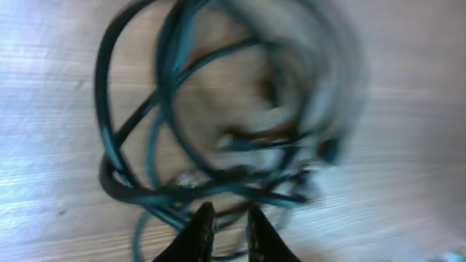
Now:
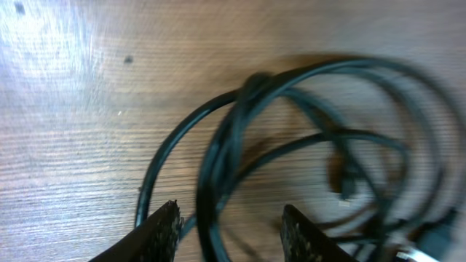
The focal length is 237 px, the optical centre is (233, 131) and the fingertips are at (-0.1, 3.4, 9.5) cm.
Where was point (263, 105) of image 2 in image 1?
[206, 1]
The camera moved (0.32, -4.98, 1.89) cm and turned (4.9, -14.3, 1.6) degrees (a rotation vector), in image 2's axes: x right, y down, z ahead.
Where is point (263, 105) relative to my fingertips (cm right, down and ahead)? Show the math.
Same point in image 1: (206, 1)
Lens distortion: small
With the camera's turn undone = (206, 1) rotated by (-4.9, 14.3, -1.6) degrees = (262, 26)
Shift in y = 26 - 105 = -79 px
Pixels from centre = 26 - 131 = -105 px
Depth = (focal length × move down - pixels from centre × move ahead) / shift = (237 × (-4.98) - (-105) × 1.89) / (-79) = (-1180.26 - (-198.45)) / (-79) = -981.81 / (-79) = 12.4 cm
Right of the camera = (x - centre x) × depth / focal length = (263 - 233) × 12.4 / 237 = 1.6 cm
Down from the camera = (y - centre y) × depth / focal length = (105 - 131) × 12.4 / 237 = -1.4 cm
Offset = (right, down, depth) - fingertips = (1.6, -1.4, 12.4) - (-0.1, 3.4, 9.5) = (1.7, -4.8, 2.9) cm
Between the fingers? no
